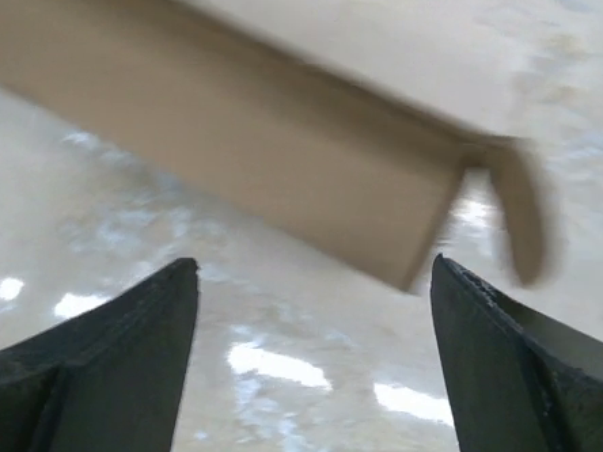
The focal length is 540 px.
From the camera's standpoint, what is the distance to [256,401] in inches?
14.98

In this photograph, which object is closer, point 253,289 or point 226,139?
point 226,139

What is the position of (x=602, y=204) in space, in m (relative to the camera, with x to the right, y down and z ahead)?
(0.214, -0.015, 0.370)

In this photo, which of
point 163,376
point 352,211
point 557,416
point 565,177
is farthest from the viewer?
point 565,177

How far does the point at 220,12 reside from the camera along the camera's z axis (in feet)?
1.25

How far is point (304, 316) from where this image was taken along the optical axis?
379 millimetres

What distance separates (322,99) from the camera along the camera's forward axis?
199 mm

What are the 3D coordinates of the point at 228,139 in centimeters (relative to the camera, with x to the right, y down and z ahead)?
(-2.7, -3.3, 20.0)

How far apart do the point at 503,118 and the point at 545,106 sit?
32 millimetres

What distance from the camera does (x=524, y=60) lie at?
0.37 metres

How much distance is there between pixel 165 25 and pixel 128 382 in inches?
5.89

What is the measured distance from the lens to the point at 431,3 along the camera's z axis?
376mm

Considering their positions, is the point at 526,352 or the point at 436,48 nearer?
the point at 526,352

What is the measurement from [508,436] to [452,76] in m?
0.33

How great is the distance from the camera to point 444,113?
0.38 meters

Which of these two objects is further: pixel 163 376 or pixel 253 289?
pixel 253 289

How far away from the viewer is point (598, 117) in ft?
1.22

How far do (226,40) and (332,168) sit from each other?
0.209 feet

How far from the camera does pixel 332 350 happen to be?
378mm

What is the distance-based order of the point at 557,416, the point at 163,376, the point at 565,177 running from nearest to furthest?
the point at 557,416
the point at 163,376
the point at 565,177

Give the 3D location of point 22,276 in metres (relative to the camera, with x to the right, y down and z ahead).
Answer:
(-0.200, 0.036, 0.388)

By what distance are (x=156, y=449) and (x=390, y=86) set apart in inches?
12.40

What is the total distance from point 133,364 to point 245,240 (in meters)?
0.28
